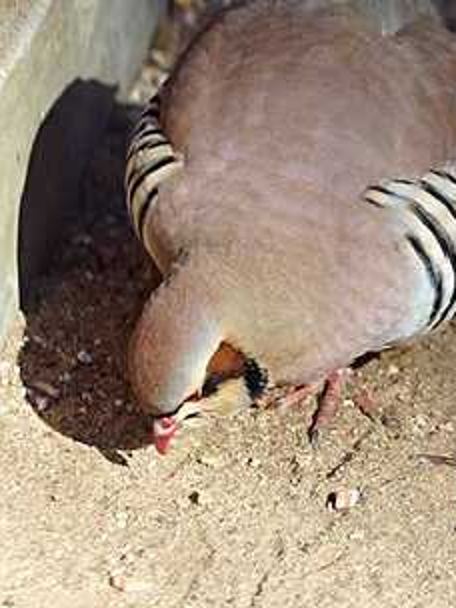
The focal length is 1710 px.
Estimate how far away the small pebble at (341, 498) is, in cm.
378.5
